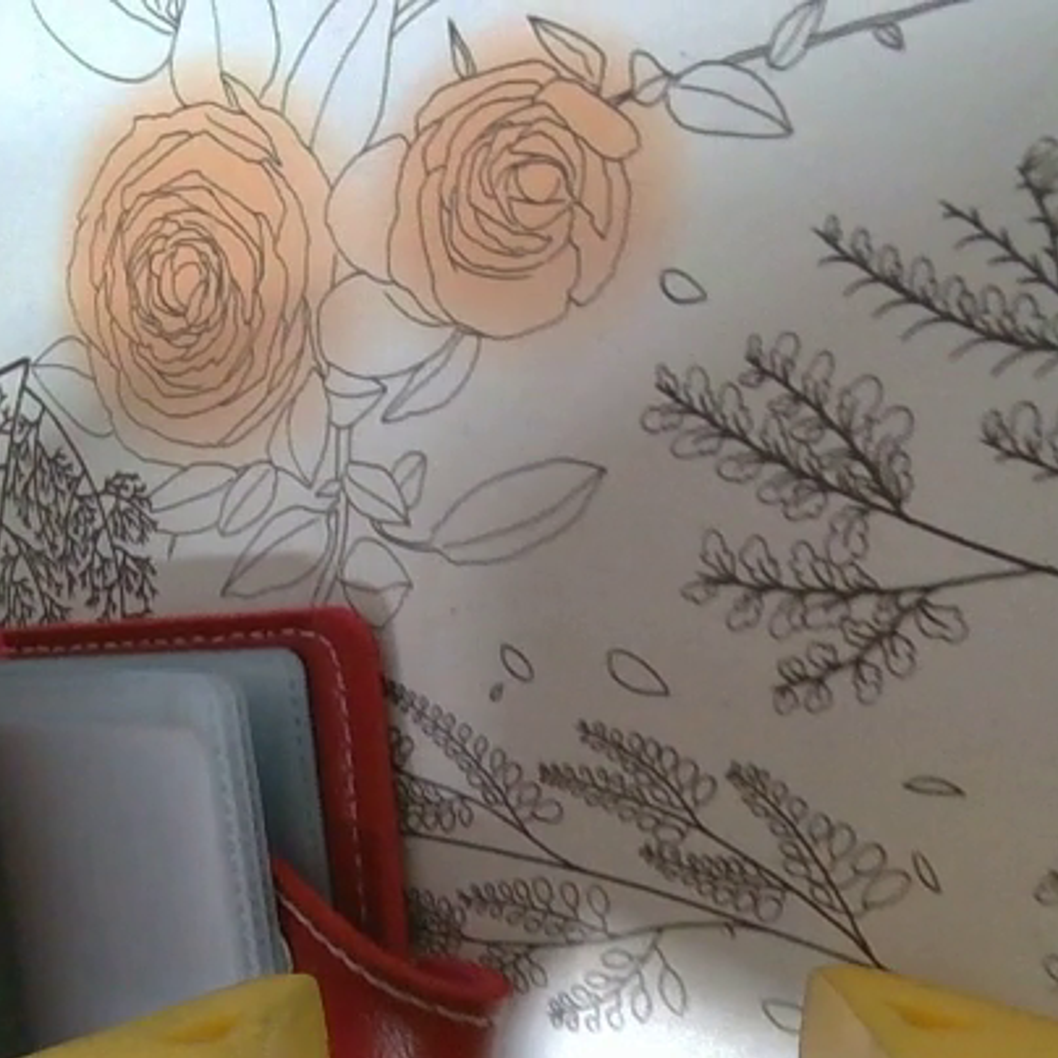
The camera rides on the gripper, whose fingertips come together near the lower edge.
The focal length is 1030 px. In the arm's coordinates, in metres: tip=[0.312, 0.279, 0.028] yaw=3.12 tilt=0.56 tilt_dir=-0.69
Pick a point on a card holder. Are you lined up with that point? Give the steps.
Card holder: at (407, 1020)
Going straight down, the gripper lands at: (624, 956)
Gap right in the picture: about -0.017 m
Gap up in the picture: about -0.003 m
Picture right, in the arm's axes = (cos(yaw), sin(yaw)) = (cos(3.12), sin(3.12)) = (-1.000, 0.022)
Picture up, in the arm's axes = (-sin(yaw), cos(yaw)) = (-0.022, -1.000)
Move = gap right * picture right + gap up * picture up = -0.017 * (-1.000, 0.022) + (-0.003) * (-0.022, -1.000) = (0.017, 0.003) m
New position = tip + move = (0.312, 0.279) + (0.017, 0.003) = (0.329, 0.282) m
Length of the move = sqrt(0.017^2 + 0.003^2) = 0.017 m
Lined up (within 0.02 m)? 0.017 < 0.02, so yes
